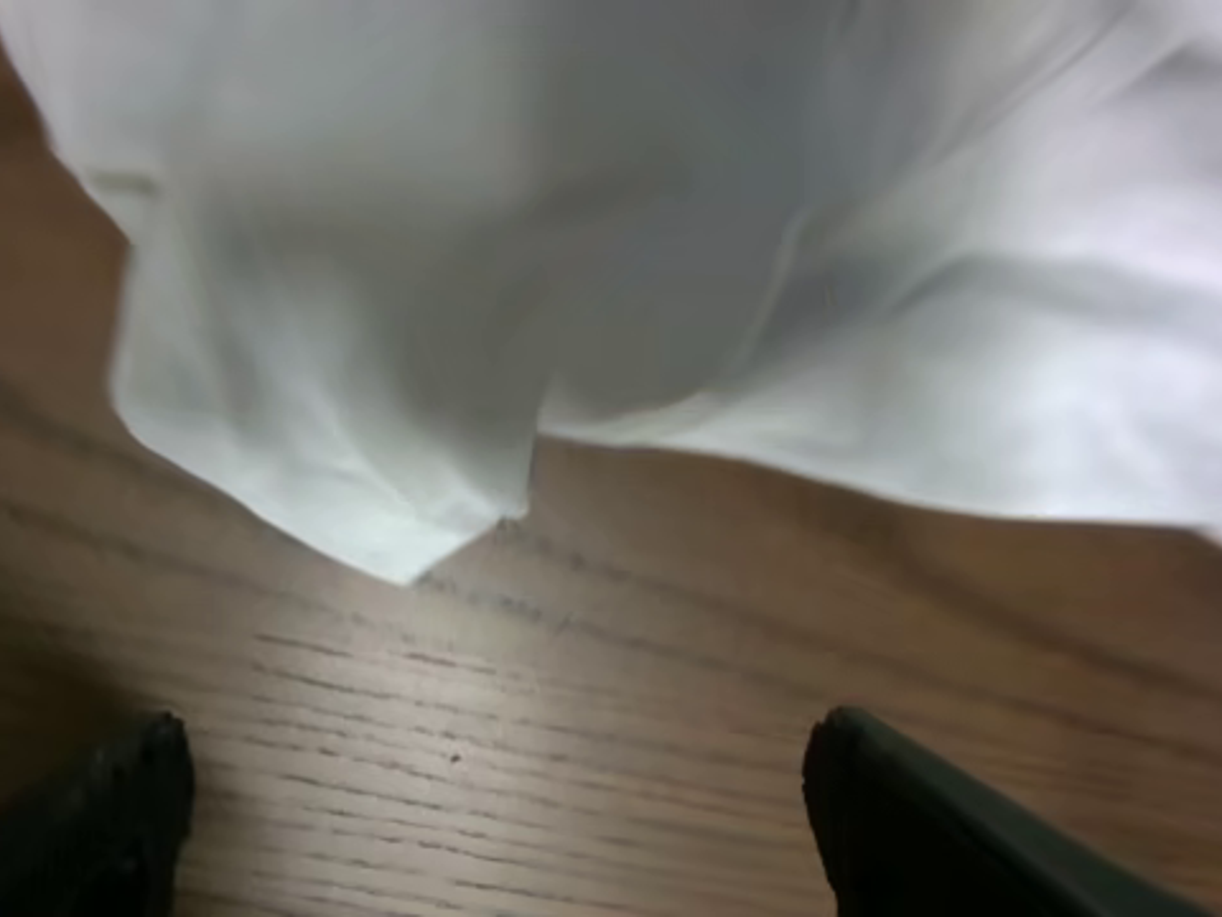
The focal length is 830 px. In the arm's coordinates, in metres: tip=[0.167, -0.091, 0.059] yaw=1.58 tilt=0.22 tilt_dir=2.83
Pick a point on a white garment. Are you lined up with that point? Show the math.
White garment: pixel (879, 245)
Spot straight below the gripper: (471, 542)
Gap right in the picture ≈ 0.073 m
Gap up in the picture ≈ 0.058 m
Picture right, in the arm's axes = (cos(yaw), sin(yaw)) = (cos(1.58), sin(1.58)) = (-0.009, 1.000)
Picture up, in the arm's axes = (-sin(yaw), cos(yaw)) = (-1.000, -0.009)
Move = gap right × picture right + gap up × picture up = 0.073 × (-0.009, 1.000) + 0.058 × (-1.000, -0.009) = (-0.059, 0.072) m
New position = tip + move = (0.167, -0.091) + (-0.059, 0.072) = (0.108, -0.019) m
Distance to move = √((-0.059)² + 0.072²) = 0.093 m
Lined up (within 0.02 m)? 0.093 ≥ 0.02, so no
